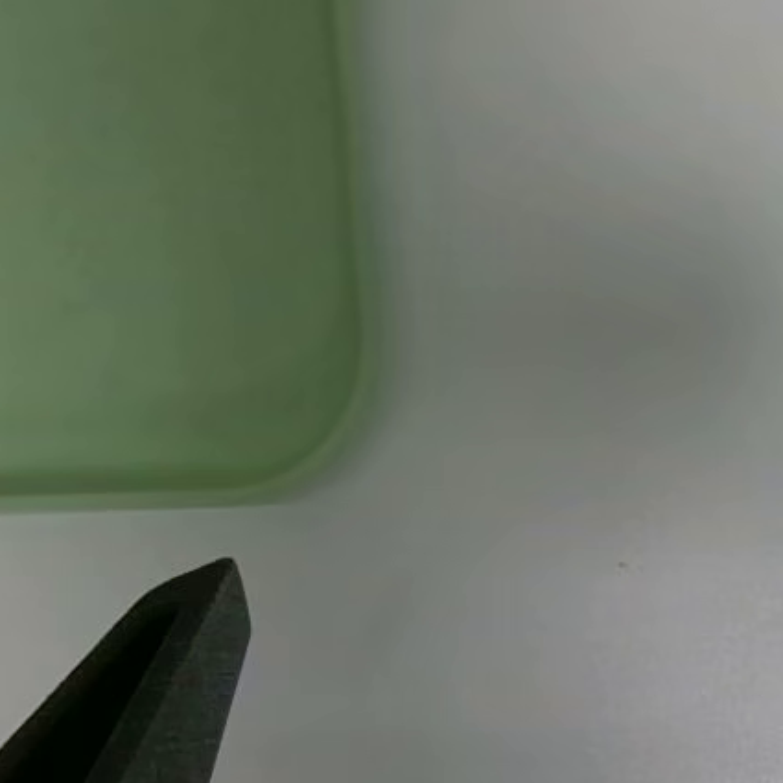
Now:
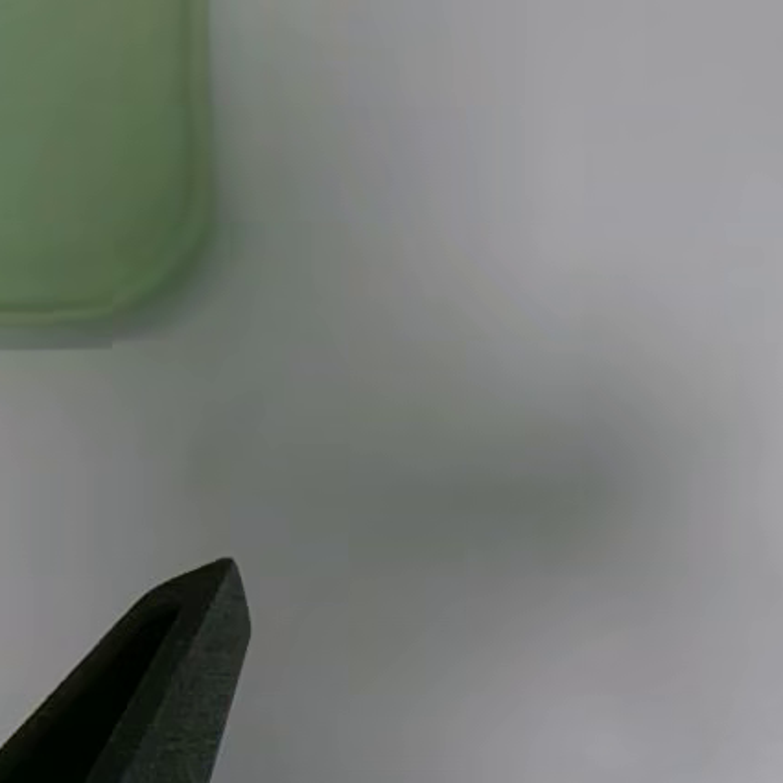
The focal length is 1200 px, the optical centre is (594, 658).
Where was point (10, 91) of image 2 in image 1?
[150, 221]
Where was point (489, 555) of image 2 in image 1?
[687, 716]
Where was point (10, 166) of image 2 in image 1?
[156, 306]
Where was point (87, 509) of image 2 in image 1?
[263, 668]
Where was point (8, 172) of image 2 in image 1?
[155, 312]
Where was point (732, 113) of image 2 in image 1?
out of view
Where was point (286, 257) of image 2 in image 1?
[460, 397]
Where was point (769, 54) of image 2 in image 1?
out of view
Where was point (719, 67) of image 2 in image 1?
out of view
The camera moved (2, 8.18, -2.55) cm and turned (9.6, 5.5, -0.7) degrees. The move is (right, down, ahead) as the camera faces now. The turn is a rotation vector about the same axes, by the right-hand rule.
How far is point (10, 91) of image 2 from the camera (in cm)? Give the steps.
Same point in image 1: (150, 221)
Lens distortion: small
Without the rotation = (150, 221) rotated by (-9.6, -5.5, 0.7) degrees = (42, 419)
Shift in y = 419 - 91 = 328 px
Pixels from centre = 419 - 658 = -239 px
Depth = (focal length · move down - pixels from centre · move ahead) / shift = (1200 · 8.18 - (-239) · (-2.55)) / 328 = (9816 - 609.45) / 328 = 9206.55 / 328 = 28.1 cm
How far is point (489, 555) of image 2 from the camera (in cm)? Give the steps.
Same point in image 1: (687, 716)
Lens distortion: small
Without the rotation = (687, 716) rotated by (-9.6, -5.5, 0.7) degrees = (570, 921)
Shift in y = 921 - 555 = 366 px
Pixels from centre = 921 - 658 = 263 px
Depth = (focal length · move down - pixels from centre · move ahead) / shift = (1200 · 8.18 - 263 · (-2.55)) / 366 = (9816 - (-670.65)) / 366 = 10486.65 / 366 = 28.7 cm
